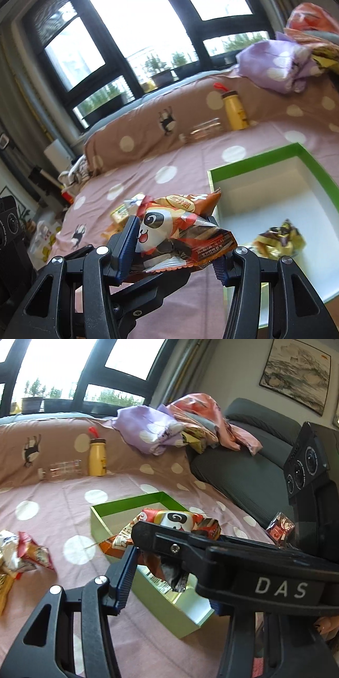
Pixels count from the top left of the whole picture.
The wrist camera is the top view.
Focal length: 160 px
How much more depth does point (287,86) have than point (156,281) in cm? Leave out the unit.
28.5
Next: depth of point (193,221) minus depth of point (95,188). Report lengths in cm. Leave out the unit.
-53.4
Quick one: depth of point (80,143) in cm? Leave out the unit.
129.0
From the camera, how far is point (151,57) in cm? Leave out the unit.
106.0
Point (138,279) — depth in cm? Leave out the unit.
8.5
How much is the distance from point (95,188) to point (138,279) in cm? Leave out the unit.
60.7
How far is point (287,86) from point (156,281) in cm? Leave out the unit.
58.1
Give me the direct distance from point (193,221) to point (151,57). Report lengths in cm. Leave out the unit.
135.3
